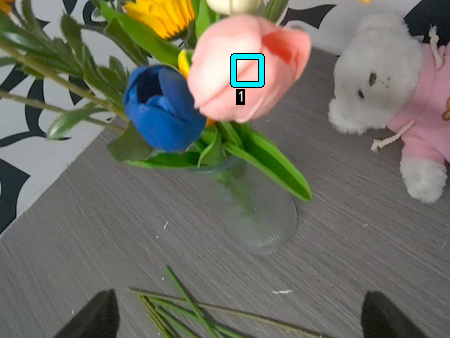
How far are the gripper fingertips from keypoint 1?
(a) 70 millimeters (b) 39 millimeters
(a)
